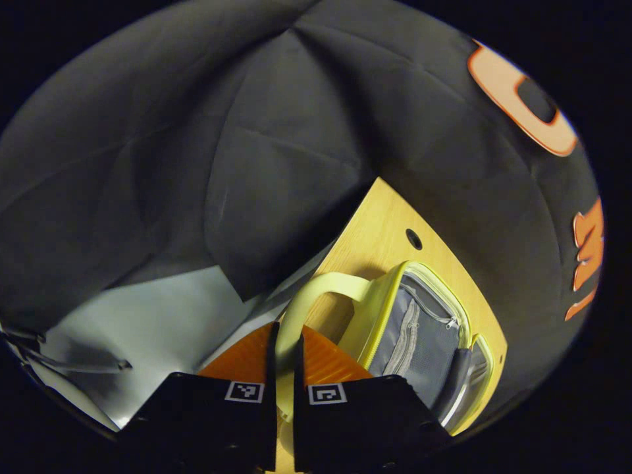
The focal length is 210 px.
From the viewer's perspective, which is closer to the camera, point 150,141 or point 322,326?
point 322,326

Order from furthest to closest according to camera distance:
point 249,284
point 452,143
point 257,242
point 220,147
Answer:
point 249,284 > point 257,242 > point 220,147 > point 452,143

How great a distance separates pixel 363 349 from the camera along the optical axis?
153 mm

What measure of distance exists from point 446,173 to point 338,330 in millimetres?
453

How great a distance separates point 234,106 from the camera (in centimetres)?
36.1

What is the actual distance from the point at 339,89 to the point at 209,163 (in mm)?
379

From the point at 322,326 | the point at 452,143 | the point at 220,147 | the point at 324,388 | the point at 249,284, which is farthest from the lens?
the point at 249,284

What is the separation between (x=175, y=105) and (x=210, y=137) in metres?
0.139

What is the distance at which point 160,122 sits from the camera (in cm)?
26.3

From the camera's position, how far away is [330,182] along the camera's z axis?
567 mm

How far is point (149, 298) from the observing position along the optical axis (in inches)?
25.16

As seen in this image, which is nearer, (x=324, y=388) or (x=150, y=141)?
(x=324, y=388)

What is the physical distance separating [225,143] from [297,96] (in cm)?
21.7

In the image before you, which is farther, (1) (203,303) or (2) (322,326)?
(1) (203,303)

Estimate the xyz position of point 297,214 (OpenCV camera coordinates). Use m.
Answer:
(-0.054, -0.076, 0.634)

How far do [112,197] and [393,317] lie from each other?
59.1 centimetres

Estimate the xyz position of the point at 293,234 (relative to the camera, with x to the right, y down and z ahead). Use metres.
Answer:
(-0.074, -0.009, 0.689)

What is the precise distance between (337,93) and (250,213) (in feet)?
1.491

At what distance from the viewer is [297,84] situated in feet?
1.172

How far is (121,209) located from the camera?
330mm

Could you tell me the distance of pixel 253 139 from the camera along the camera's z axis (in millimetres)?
444

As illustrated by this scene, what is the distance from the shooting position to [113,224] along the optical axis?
13.14 inches

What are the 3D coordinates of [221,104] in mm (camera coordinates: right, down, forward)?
(-192, -333, 338)
